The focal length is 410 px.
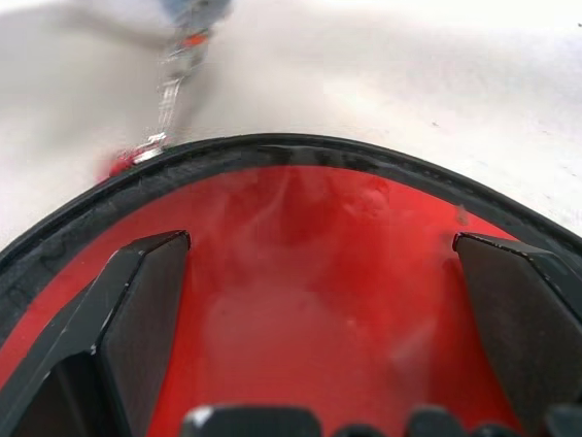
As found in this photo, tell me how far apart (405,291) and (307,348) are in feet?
0.093

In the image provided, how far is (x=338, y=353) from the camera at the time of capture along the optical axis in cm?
9.4

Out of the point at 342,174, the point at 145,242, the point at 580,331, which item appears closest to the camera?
the point at 580,331

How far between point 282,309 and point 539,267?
56 millimetres

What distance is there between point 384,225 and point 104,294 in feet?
0.240

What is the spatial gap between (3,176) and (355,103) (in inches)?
5.07

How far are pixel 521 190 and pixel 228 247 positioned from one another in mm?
97

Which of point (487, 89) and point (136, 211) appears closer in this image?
point (136, 211)

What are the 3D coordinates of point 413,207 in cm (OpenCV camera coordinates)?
(3.5, -0.3, 11.5)

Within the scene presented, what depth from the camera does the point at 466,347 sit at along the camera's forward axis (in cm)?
9.3

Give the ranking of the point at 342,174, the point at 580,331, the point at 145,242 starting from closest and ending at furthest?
1. the point at 580,331
2. the point at 145,242
3. the point at 342,174

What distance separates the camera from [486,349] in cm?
8.6

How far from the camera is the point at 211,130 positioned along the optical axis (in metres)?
0.149

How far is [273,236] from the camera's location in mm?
111

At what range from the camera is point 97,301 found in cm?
6.6

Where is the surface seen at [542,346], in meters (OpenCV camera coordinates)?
(0.043, 0.022, 0.070)

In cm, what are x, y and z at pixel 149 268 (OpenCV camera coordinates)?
(-2.7, 0.9, 7.7)

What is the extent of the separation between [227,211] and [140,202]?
0.089 ft

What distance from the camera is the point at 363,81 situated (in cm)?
16.7

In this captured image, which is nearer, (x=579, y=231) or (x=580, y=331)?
(x=580, y=331)

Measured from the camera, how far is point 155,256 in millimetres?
80

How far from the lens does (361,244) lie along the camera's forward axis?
0.110 metres
